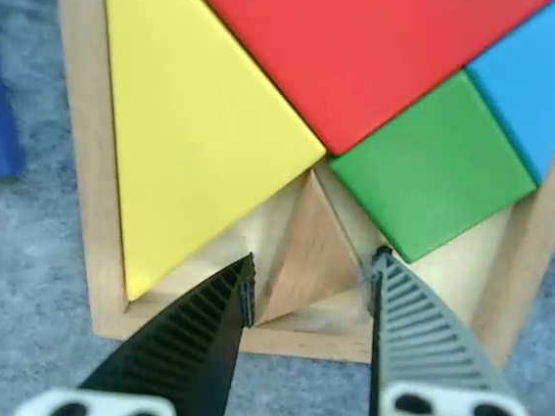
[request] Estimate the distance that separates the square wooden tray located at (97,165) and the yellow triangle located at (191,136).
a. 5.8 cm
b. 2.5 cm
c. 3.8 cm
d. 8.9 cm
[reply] b. 2.5 cm
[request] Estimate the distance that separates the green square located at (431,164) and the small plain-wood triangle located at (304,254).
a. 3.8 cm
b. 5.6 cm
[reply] a. 3.8 cm
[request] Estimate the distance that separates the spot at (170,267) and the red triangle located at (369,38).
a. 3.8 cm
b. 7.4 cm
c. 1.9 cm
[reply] b. 7.4 cm
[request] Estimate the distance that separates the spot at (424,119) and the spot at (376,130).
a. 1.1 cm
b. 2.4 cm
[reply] a. 1.1 cm
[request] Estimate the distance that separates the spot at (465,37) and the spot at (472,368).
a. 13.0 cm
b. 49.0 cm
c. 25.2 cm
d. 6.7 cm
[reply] d. 6.7 cm
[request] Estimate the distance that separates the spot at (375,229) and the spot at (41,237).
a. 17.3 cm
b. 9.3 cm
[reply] b. 9.3 cm
